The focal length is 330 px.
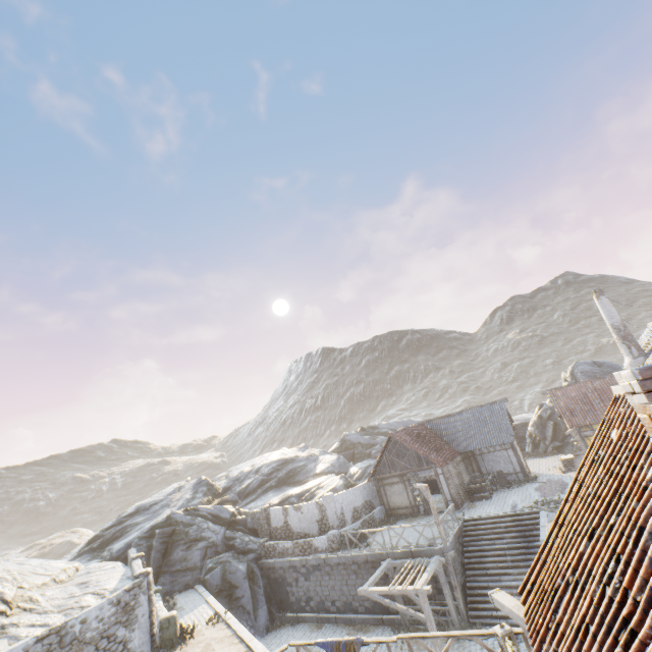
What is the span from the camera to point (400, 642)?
15.9 metres

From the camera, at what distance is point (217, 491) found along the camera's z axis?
113 feet

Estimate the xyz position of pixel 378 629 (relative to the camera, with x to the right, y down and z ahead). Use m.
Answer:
(2.81, 16.26, 17.48)

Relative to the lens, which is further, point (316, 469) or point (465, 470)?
point (316, 469)

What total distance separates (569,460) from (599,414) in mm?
4278

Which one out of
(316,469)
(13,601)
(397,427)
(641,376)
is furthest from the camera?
(397,427)

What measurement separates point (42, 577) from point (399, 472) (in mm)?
24807

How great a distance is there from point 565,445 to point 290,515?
2616cm

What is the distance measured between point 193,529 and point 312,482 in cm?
1255

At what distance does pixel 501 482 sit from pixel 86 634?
26.1m

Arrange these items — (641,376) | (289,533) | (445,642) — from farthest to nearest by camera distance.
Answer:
(289,533), (445,642), (641,376)

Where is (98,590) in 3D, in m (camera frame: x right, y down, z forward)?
(-12.57, 14.60, 18.00)

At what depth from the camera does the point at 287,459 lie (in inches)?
1523

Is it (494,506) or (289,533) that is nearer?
(494,506)

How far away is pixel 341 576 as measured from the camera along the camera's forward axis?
782 inches

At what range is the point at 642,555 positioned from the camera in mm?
3549

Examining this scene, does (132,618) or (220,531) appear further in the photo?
(220,531)

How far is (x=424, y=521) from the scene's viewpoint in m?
21.9

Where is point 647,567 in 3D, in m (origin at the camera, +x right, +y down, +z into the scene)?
(3.33, 2.50, 3.37)

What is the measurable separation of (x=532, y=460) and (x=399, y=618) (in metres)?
20.9

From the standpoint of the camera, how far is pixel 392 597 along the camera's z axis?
1791 cm

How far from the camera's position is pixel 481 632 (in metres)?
8.21

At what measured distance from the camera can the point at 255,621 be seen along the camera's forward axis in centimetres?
2042
